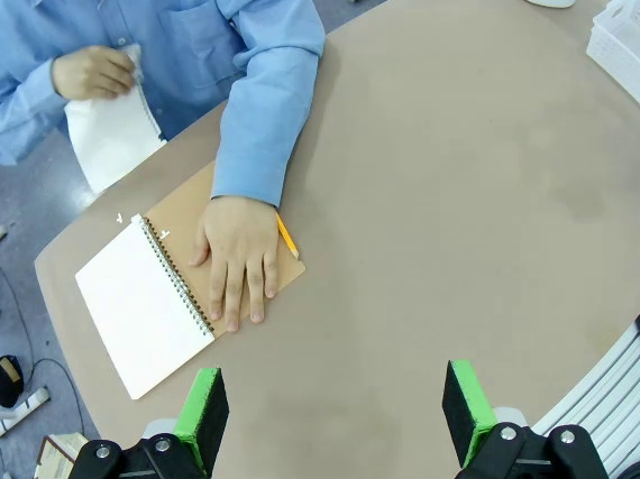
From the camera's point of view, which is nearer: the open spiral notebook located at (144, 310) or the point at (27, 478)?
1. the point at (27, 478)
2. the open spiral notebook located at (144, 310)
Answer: 2
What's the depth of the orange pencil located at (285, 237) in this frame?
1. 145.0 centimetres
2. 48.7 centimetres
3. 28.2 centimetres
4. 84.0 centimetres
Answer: 2
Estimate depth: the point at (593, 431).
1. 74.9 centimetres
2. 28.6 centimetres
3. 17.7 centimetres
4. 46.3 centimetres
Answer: 4
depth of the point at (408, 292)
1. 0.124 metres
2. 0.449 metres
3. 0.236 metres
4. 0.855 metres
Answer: 2
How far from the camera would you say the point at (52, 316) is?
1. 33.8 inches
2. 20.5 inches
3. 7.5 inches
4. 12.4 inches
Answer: 2
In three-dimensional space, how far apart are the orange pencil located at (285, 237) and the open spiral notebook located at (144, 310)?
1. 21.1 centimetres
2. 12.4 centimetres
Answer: 1
